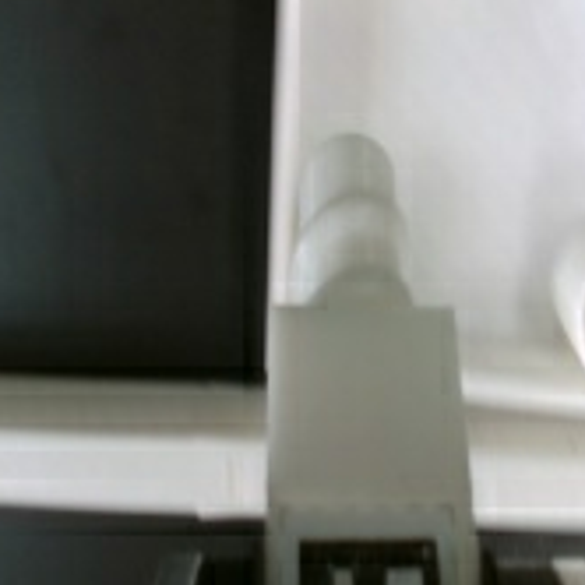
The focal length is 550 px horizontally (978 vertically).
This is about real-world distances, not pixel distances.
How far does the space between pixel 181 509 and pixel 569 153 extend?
186 millimetres

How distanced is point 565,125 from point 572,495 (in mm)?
89

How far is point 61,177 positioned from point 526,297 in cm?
20.4

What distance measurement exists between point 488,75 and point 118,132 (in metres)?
0.155

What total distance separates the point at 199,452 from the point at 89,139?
0.088 metres

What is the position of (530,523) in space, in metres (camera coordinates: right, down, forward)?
(0.102, 0.056, 0.233)

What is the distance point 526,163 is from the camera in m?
0.229

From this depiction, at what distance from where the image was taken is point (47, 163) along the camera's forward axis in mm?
246

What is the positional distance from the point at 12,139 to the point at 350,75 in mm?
143

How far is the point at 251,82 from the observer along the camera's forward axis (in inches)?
9.17

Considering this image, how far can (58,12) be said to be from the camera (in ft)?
0.767

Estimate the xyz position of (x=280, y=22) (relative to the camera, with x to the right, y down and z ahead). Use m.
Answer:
(-0.005, -0.061, 0.227)

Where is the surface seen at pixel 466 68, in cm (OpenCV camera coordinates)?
(7.1, -5.2, 22.4)

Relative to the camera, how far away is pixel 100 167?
9.64 inches

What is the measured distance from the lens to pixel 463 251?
239 mm

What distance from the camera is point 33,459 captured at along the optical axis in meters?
0.244

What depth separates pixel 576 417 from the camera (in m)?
0.240

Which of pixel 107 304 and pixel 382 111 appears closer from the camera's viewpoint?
pixel 382 111

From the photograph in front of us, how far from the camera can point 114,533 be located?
0.278m

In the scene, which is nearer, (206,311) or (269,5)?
(269,5)
